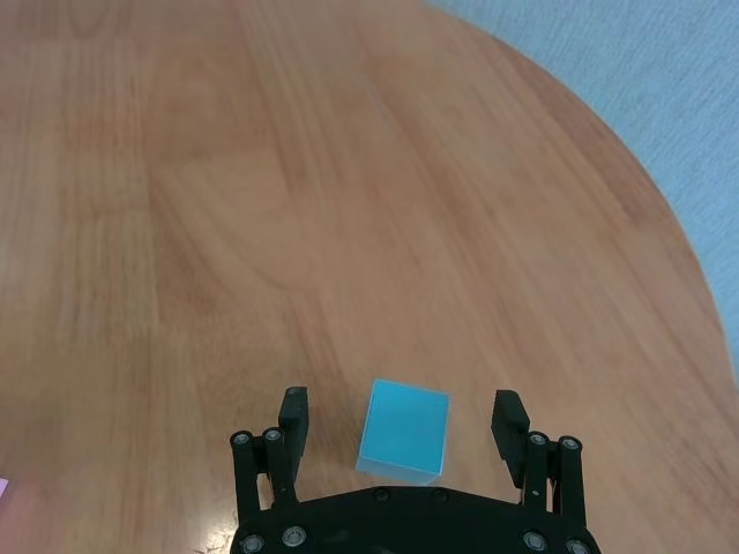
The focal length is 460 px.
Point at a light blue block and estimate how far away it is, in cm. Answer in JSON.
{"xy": [401, 429], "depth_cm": 16.9}
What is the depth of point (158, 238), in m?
0.238
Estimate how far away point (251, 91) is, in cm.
30.6
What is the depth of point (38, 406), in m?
0.189
